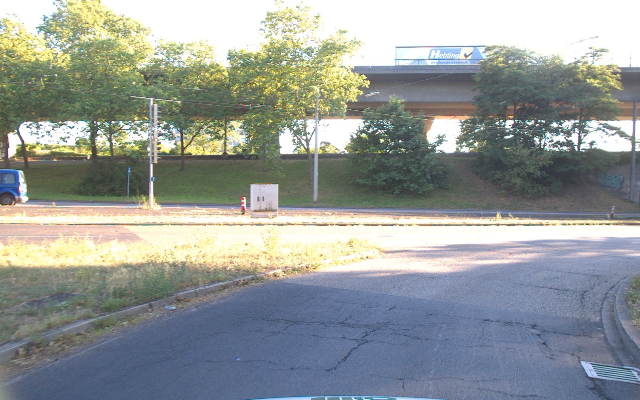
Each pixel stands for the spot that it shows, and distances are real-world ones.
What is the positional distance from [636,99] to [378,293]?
68009mm

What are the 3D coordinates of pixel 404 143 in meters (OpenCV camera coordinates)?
(7.78, -4.97, 52.81)

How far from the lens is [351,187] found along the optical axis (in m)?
54.4

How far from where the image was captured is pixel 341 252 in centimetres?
1293

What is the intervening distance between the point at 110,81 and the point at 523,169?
131 ft

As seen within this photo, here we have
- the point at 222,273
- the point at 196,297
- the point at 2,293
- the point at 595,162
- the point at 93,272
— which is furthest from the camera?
the point at 595,162

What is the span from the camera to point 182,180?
5455cm

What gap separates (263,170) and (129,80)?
62.1ft

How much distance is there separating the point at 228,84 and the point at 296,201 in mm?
17616

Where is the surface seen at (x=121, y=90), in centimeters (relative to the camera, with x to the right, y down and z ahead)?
(-1665, -833, 4408)

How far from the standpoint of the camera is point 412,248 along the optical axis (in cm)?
1554

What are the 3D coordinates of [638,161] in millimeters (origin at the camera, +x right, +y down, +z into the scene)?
(32997, -3561, 56777)

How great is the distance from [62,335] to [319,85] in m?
45.3

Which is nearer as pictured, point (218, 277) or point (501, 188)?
point (218, 277)

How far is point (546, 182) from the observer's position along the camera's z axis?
184 feet

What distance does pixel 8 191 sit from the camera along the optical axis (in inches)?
1055

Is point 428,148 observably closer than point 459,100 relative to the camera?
Yes

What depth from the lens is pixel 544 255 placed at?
15.2m

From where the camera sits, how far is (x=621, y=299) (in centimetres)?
817

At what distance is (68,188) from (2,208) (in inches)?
919

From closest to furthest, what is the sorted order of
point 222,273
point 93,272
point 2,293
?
1. point 2,293
2. point 93,272
3. point 222,273

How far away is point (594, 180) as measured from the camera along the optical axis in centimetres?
5761

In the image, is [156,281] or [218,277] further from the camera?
[218,277]
